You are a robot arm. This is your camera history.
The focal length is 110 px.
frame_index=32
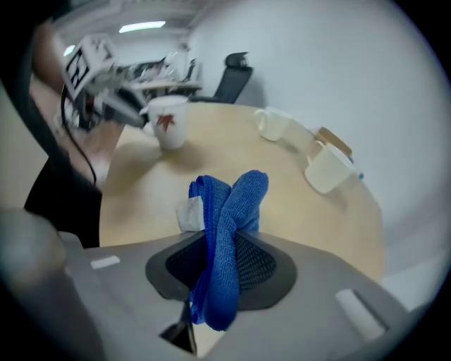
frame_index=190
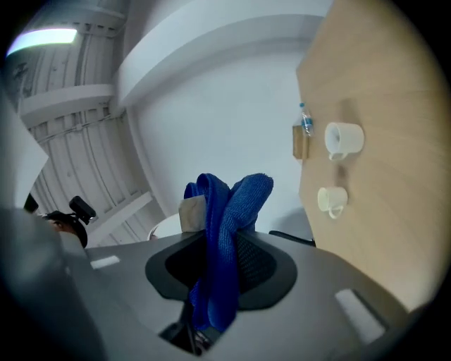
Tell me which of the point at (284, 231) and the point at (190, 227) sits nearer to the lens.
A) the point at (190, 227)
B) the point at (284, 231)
A
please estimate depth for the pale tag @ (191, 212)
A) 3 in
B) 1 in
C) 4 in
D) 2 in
C
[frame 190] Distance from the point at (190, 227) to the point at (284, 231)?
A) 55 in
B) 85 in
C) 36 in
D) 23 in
A
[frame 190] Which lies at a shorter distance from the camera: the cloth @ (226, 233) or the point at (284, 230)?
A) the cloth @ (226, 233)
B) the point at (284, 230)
A
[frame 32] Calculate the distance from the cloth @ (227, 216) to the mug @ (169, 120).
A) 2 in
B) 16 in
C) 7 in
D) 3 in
C
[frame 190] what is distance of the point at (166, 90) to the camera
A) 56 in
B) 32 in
B
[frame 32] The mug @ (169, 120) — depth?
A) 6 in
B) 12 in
A
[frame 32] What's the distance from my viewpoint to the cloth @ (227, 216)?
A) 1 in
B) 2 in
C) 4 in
C
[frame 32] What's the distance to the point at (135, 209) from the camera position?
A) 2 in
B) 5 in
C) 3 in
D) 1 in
B
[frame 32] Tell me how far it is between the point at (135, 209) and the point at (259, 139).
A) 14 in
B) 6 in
A
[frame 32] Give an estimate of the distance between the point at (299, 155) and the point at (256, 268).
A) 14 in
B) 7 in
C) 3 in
A
